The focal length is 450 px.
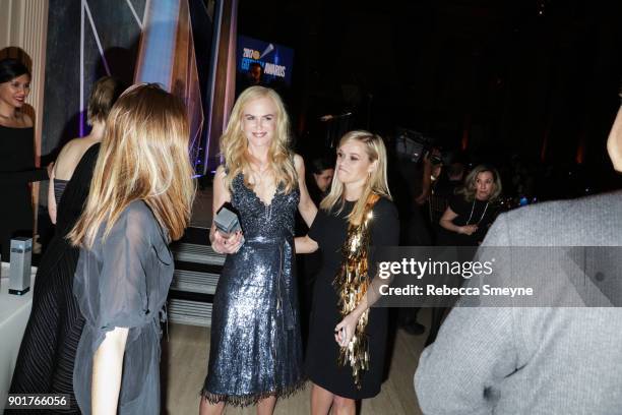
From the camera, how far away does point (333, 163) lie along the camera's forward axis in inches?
143

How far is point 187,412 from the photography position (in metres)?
2.64

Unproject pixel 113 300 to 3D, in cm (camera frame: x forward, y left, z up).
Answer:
(112, 49, -23)

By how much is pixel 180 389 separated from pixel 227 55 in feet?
21.2

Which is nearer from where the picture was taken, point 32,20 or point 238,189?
point 238,189

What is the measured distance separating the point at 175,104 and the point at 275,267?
1.05m

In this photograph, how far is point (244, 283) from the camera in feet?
7.00

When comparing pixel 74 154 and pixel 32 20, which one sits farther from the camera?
pixel 32 20

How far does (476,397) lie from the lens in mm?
775

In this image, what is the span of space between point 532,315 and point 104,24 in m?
4.35

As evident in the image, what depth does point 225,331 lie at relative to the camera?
83.6 inches

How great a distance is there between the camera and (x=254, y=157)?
2.29 meters

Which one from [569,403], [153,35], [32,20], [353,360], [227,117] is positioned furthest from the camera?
[227,117]

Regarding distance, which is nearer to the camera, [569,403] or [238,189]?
[569,403]

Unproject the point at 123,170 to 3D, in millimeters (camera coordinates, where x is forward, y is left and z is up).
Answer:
(1249, 517, 102)

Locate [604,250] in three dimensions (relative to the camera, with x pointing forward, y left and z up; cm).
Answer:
(66, -43, -6)

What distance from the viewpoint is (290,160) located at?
7.66 feet

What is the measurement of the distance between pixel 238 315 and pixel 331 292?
0.45m

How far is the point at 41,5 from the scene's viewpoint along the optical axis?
3.34m

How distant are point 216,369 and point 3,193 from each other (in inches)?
71.4

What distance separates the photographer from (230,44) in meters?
8.00

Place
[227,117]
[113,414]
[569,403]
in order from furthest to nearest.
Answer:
[227,117] > [113,414] > [569,403]

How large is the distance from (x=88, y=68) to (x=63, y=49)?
306 millimetres
